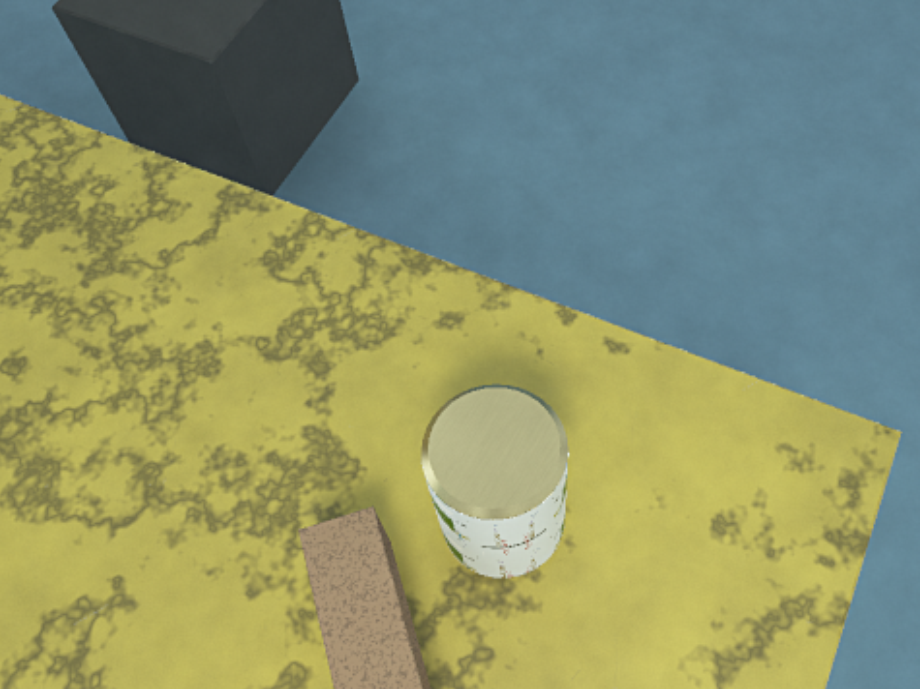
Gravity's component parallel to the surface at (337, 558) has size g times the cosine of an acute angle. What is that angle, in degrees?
90
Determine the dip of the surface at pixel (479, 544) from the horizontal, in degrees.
90
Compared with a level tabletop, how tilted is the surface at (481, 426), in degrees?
0
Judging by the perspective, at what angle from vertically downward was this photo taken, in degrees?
31
